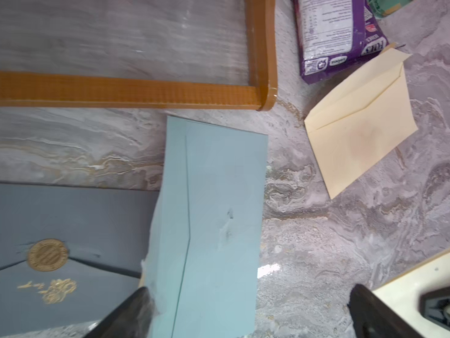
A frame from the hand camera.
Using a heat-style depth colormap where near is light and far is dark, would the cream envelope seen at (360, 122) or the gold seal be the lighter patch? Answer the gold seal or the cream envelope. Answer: The gold seal.
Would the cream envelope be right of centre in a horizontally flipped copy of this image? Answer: No.
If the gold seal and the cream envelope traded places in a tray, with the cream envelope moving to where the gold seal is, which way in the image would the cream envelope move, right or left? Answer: Left.
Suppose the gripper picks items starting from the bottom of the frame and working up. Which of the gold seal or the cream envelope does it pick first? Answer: The gold seal.
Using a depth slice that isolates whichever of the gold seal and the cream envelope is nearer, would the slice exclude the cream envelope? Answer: Yes.
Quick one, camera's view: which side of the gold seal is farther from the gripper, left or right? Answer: Left.
